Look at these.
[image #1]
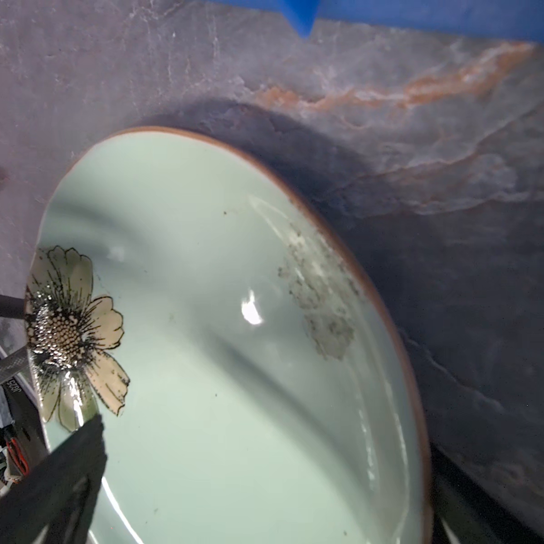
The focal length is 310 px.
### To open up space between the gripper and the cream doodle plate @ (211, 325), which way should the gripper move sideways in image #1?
Right

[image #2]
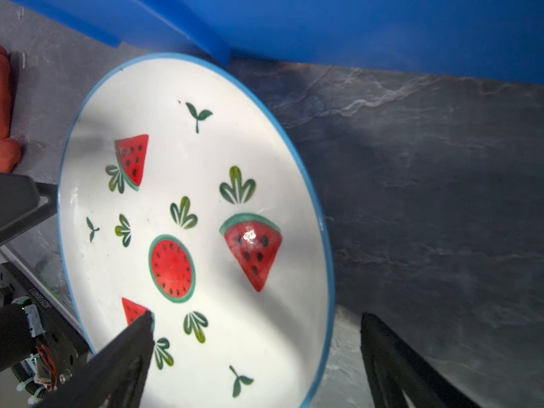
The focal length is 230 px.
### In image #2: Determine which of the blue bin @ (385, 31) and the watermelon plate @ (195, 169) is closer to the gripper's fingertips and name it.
The watermelon plate

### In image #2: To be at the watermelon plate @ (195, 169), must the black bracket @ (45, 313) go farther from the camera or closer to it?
Closer

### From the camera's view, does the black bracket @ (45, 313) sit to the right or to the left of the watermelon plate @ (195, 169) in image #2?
Left

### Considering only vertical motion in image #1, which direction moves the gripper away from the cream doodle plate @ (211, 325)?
Down

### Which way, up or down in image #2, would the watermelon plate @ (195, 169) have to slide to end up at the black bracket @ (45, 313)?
Down

